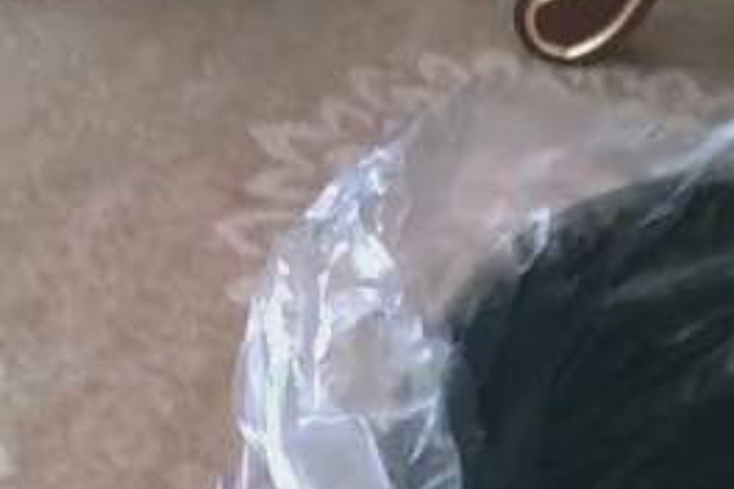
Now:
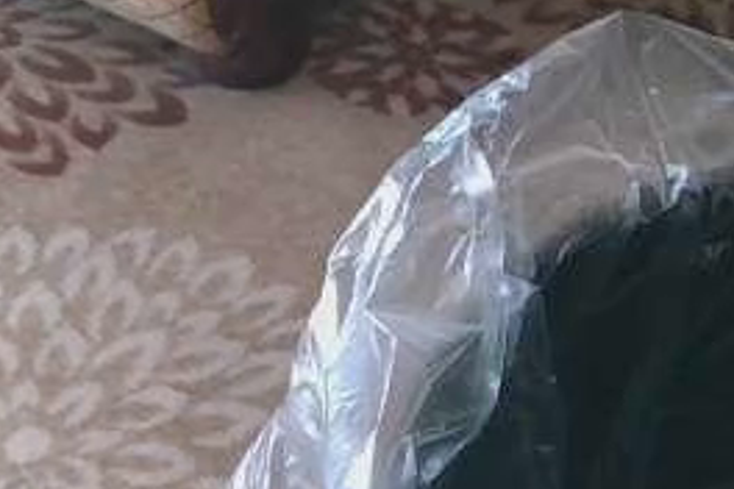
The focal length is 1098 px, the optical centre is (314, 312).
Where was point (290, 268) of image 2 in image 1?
out of view
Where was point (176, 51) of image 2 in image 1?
out of view
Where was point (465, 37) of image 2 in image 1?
out of view
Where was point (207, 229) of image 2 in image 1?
out of view
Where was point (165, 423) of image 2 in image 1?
out of view
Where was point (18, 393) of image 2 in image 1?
out of view
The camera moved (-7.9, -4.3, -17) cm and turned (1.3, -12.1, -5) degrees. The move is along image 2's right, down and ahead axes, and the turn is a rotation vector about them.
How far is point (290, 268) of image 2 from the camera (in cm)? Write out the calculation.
Match in image 1: out of view, so can't triangulate
Depth by eye ≈ 84.3 cm
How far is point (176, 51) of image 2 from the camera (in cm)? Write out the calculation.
Match in image 1: out of view, so can't triangulate
Depth by eye ≈ 106.5 cm
